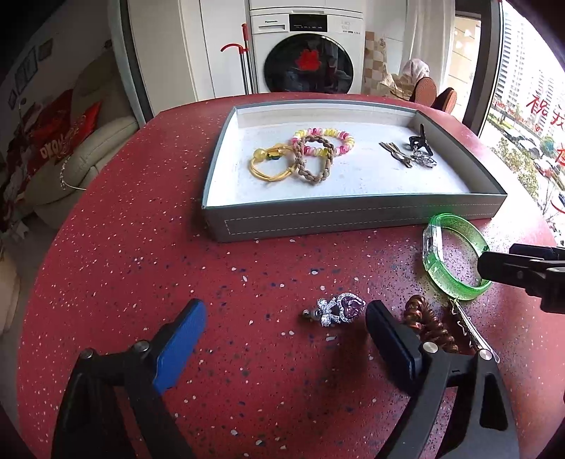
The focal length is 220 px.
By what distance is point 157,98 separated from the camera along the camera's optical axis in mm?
758

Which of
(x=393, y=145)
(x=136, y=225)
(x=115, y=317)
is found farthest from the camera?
(x=393, y=145)

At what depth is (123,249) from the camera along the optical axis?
159 millimetres

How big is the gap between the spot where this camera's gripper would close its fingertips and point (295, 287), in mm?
10

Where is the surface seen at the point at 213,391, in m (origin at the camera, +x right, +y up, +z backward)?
(-0.040, -0.083, -0.096)

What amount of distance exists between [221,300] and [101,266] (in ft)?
0.437

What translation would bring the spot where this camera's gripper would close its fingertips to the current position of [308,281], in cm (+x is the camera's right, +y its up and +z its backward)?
(1.5, 0.9, -0.5)

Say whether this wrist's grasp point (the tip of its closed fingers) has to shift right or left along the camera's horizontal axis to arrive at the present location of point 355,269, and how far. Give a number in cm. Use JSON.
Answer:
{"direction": "right", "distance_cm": 4.7}

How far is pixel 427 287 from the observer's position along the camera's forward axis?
4.95 inches

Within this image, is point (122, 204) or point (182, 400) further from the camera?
point (122, 204)

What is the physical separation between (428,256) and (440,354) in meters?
0.089

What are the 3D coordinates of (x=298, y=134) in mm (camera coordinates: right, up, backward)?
(16, 123, -230)

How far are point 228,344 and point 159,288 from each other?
0.219 ft

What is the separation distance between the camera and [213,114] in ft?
1.110

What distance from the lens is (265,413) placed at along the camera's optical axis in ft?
0.289

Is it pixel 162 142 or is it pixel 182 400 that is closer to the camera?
pixel 182 400

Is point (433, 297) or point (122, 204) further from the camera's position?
point (122, 204)

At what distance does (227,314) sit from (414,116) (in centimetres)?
37.4

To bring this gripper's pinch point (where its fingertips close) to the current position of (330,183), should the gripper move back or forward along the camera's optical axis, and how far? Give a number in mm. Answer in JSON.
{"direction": "forward", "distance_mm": 56}

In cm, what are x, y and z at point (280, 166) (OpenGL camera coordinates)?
(-0.5, 7.4, -20.5)

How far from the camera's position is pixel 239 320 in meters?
0.122

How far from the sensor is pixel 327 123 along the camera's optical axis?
0.891ft

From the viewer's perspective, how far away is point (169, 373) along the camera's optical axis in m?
0.064

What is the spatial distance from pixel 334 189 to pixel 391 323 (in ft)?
0.418

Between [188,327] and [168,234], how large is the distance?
10.4 cm

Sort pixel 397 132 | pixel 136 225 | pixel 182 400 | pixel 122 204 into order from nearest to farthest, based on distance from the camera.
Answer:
pixel 182 400 < pixel 136 225 < pixel 122 204 < pixel 397 132

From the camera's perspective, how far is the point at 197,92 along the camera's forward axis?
2.618 ft
